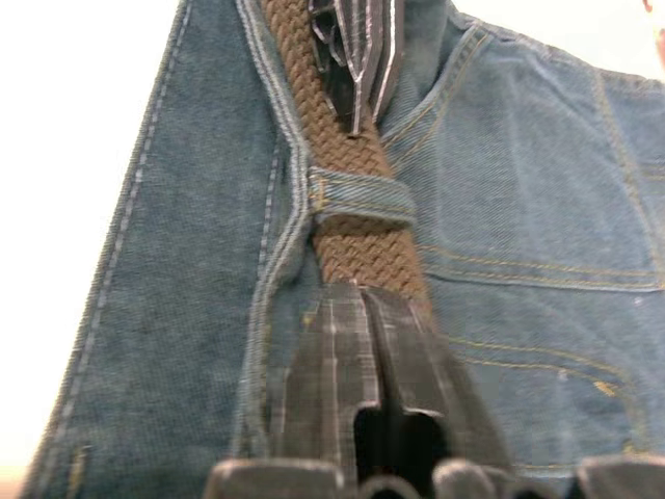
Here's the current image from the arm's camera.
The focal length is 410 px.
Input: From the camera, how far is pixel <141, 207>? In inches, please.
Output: ~4.2 in
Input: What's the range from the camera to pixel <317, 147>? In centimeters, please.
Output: ~12.8 cm
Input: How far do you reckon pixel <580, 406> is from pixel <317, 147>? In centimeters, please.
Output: ~13.7 cm
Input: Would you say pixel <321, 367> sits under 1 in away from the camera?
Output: no
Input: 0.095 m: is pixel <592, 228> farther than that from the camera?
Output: yes
